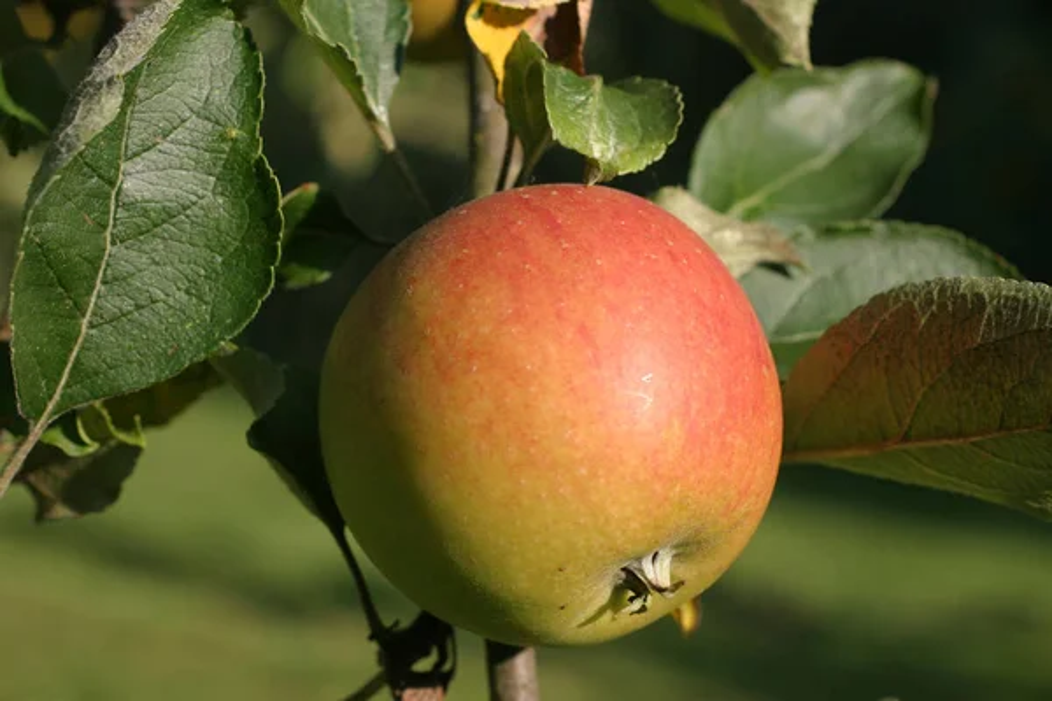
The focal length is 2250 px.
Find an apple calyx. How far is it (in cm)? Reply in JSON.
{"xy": [647, 580], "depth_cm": 35.4}
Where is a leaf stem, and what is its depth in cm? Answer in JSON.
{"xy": [358, 582], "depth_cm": 37.9}
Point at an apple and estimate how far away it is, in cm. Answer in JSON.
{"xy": [551, 416], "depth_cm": 33.8}
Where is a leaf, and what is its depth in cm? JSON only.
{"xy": [854, 277], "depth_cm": 42.8}
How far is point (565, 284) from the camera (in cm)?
34.5
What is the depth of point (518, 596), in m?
0.347
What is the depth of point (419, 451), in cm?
33.9
